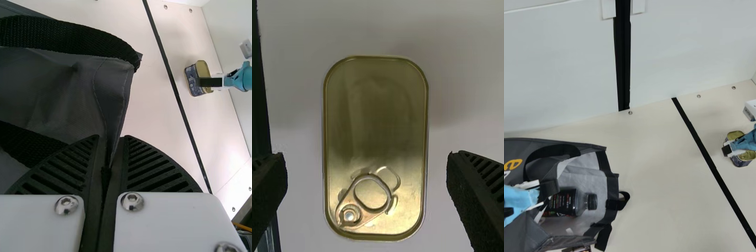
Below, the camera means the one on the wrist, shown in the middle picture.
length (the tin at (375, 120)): 9.9 centimeters
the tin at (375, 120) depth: 12.3 centimeters
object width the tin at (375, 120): 5.6 centimeters
